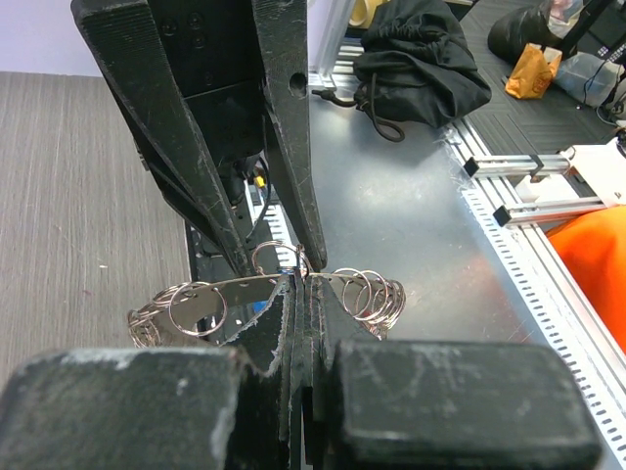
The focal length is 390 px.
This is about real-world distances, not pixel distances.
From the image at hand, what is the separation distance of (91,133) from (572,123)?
3.254m

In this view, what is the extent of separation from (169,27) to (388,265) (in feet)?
1.500

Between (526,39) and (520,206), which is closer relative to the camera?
(520,206)

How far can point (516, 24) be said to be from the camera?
285.7 centimetres

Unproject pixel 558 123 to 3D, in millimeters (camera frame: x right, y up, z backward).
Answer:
(1775, 819, -2752)

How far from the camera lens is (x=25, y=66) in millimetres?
582

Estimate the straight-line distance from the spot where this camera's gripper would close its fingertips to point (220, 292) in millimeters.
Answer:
36

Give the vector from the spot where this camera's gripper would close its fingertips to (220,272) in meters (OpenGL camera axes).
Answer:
(-0.113, -0.026, -0.331)

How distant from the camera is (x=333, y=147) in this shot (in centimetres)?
65.5

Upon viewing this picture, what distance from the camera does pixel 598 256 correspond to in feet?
2.224

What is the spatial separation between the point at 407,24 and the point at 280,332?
0.780 meters

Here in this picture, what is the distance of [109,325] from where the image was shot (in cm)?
41.2

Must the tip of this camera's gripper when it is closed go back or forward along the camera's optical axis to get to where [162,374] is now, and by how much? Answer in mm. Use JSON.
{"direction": "back", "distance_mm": 117}

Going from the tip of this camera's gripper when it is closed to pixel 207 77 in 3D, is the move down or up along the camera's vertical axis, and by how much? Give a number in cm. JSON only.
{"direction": "up", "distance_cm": 8.5}

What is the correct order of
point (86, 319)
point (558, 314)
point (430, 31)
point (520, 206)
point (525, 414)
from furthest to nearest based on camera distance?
point (430, 31)
point (520, 206)
point (558, 314)
point (86, 319)
point (525, 414)

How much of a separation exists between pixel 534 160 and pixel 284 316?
81.3 centimetres

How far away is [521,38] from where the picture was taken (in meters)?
2.853

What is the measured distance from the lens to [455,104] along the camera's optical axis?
2.236 feet

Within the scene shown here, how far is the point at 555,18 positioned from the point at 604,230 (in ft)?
9.007

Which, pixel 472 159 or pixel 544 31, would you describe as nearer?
pixel 472 159

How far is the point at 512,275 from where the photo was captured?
60.3cm

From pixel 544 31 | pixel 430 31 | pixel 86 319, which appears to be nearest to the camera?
pixel 86 319

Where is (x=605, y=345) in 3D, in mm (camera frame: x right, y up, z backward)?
(444, -164, -577)

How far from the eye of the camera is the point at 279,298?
11.3 centimetres

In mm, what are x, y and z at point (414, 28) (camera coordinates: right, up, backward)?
(186, 386, -707)

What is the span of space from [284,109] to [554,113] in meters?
3.342

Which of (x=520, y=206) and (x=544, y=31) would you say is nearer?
(x=520, y=206)
